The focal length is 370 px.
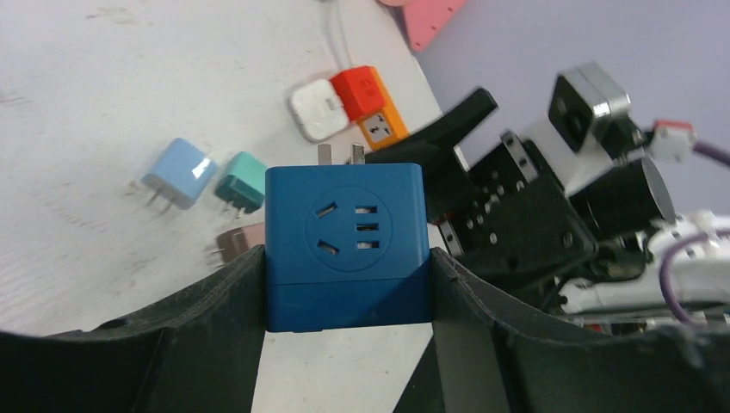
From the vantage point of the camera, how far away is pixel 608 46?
0.62m

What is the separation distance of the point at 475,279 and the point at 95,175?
0.969 ft

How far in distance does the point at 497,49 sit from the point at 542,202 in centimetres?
58.0

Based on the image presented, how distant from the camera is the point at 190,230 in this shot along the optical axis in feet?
1.05

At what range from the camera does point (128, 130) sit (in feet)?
1.00

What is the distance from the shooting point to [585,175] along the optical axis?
232 millimetres

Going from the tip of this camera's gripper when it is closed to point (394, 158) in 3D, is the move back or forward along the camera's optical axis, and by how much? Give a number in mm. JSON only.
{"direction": "forward", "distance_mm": 124}

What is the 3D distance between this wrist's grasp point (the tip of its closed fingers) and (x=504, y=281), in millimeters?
125

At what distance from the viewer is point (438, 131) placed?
0.28 metres

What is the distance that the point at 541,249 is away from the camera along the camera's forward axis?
0.21 m

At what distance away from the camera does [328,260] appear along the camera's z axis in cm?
12.7

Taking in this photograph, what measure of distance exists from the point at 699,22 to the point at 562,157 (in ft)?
1.81

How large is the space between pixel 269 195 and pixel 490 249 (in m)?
0.15

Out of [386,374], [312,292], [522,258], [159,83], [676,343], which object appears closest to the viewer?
[676,343]

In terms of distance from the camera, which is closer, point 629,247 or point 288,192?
point 288,192

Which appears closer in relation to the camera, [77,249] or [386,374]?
[77,249]

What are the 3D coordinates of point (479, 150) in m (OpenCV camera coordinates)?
(0.252, -0.133, 0.809)

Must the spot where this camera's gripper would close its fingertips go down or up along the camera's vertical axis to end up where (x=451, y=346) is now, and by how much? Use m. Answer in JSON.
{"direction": "down", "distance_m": 0.021}

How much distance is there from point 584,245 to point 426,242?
124mm

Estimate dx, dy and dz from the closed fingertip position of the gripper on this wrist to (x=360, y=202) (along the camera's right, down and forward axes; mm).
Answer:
(4, -20, -17)

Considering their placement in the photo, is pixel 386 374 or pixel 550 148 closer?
pixel 550 148

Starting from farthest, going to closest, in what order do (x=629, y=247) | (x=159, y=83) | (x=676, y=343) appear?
(x=159, y=83), (x=629, y=247), (x=676, y=343)

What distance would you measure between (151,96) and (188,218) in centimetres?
11.4

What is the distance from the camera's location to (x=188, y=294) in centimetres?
9.5

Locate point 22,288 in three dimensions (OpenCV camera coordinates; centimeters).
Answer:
(-21.6, 4.9, 23.3)

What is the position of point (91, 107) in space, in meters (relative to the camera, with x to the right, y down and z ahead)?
(-0.213, -0.082, 0.289)

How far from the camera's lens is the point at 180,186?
11.69 inches
